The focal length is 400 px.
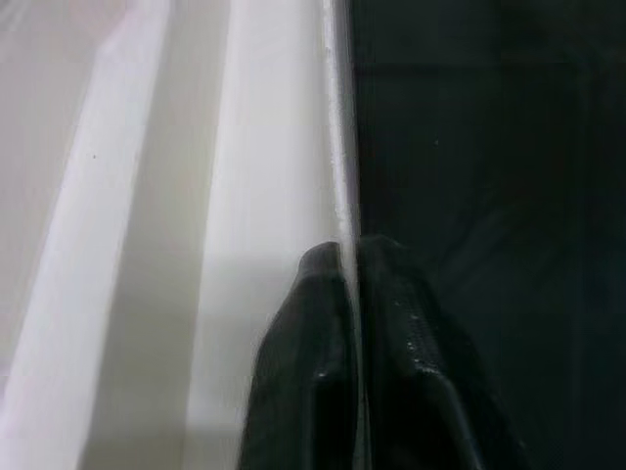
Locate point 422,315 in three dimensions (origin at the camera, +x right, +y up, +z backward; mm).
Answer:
(17, -14, -66)

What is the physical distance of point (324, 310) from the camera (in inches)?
2.55

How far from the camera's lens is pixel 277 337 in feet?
0.240

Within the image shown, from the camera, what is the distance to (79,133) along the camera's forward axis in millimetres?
220

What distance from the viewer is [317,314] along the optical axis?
0.066m

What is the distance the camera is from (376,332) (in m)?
0.065

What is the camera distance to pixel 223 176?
0.578 ft

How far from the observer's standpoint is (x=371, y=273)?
7.2 cm

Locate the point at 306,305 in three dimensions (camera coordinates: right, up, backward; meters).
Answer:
(-0.002, -0.013, -0.070)

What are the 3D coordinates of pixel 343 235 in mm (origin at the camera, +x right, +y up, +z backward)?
(7, 0, -101)

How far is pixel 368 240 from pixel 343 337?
1.07 inches

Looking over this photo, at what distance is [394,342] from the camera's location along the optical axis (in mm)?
64

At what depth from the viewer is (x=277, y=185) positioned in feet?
0.544
